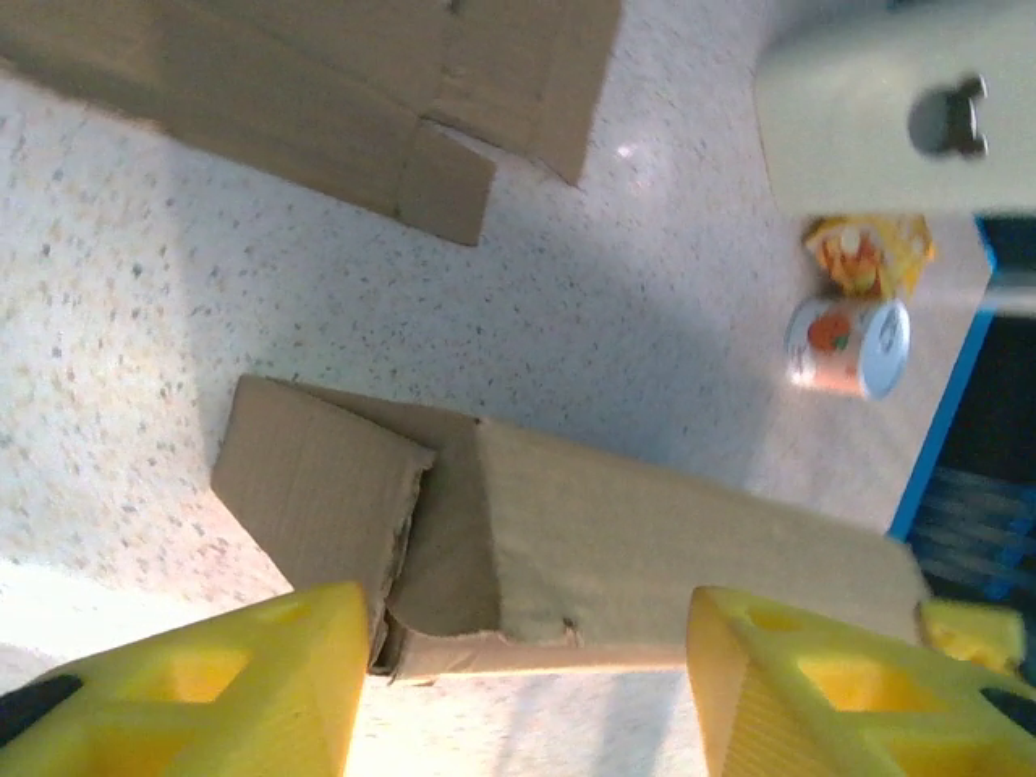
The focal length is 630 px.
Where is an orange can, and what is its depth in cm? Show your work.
Pixel: (847, 347)
Edges: (785, 347), (908, 350)
Size in the image = sqrt((908 - 785)**2 + (350 - 347)**2) = 123 px
True size ~ 9.6 cm
Distance from the camera = focal length * true size / size in the image = 630 * 9.6 / 123 = 49.2 cm
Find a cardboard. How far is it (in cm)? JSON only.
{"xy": [559, 554], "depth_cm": 13.6}
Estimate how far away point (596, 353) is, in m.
0.381
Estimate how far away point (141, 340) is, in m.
0.239
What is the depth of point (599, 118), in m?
0.354
